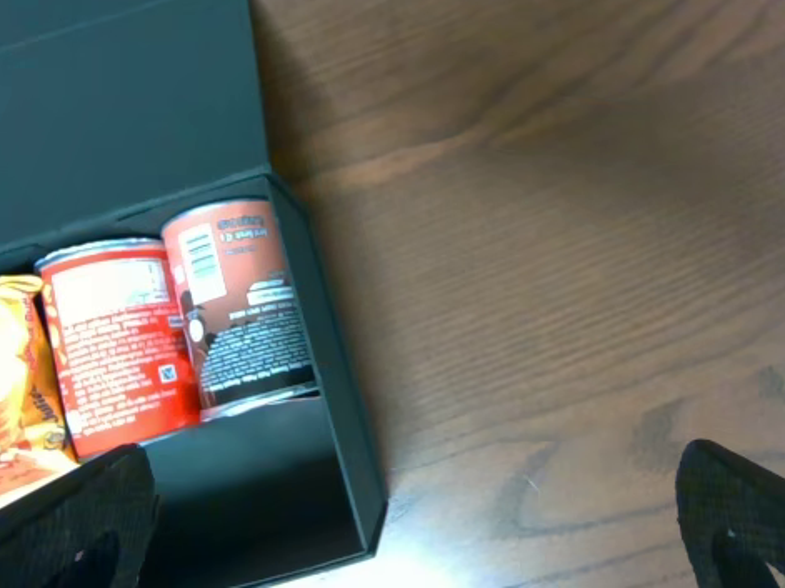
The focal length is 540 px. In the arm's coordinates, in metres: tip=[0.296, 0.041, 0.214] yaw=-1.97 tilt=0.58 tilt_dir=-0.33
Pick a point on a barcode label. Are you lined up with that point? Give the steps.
Barcode label: pixel (195, 239)
Spot straight below the gripper: (426, 402)
Error right in the image ≈ -0.111 m
Error up in the image ≈ 0.081 m
Image right, in the arm's axes = (cos(yaw), sin(yaw)) = (cos(-1.97), sin(-1.97)) = (-0.389, -0.921)
Image up, in the arm's axes = (-sin(yaw), cos(yaw)) = (0.921, -0.389)
Move = error right * image right + error up * image up = -0.111 * (-0.389, -0.921) + 0.081 * (0.921, -0.389) = (0.118, 0.071) m
Target = tip + move = (0.296, 0.041) + (0.118, 0.071) = (0.414, 0.112) m
Distance to move = sqrt(0.118^2 + 0.071^2) = 0.138 m
Lined up (within 0.02 m)? 0.138 >= 0.02, so no
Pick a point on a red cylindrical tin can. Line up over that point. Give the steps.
Red cylindrical tin can: pixel (124, 368)
Spot straight below the gripper: (426, 402)
Error right in the image ≈ -0.144 m
Error up in the image ≈ 0.019 m
Image right, in the arm's axes = (cos(yaw), sin(yaw)) = (cos(-1.97), sin(-1.97)) = (-0.389, -0.921)
Image up, in the arm's axes = (-sin(yaw), cos(yaw)) = (0.921, -0.389)
Move = error right * image right + error up * image up = -0.144 * (-0.389, -0.921) + 0.019 * (0.921, -0.389) = (0.074, 0.125) m
Target = tip + move = (0.296, 0.041) + (0.074, 0.125) = (0.370, 0.166) m
Distance to move = sqrt(0.074^2 + 0.125^2) = 0.145 m
Lined up before moving (within 0.02 m)? 0.145 >= 0.02, so no
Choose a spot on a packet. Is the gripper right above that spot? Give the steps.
Packet: pixel (17, 453)
Spot straight below the gripper: (426, 402)
Error right in the image ≈ -0.188 m
Error up in the image ≈ -0.021 m
Image right, in the arm's axes = (cos(yaw), sin(yaw)) = (cos(-1.97), sin(-1.97)) = (-0.389, -0.921)
Image up, in the arm's axes = (-sin(yaw), cos(yaw)) = (0.921, -0.389)
Move = error right * image right + error up * image up = -0.188 * (-0.389, -0.921) + (-0.021) * (0.921, -0.389) = (0.054, 0.181) m
Target = tip + move = (0.296, 0.041) + (0.054, 0.181) = (0.350, 0.222) m
Distance to move = sqrt(0.054^2 + 0.181^2) = 0.189 m
Lined up (within 0.02 m)? 0.189 >= 0.02, so no
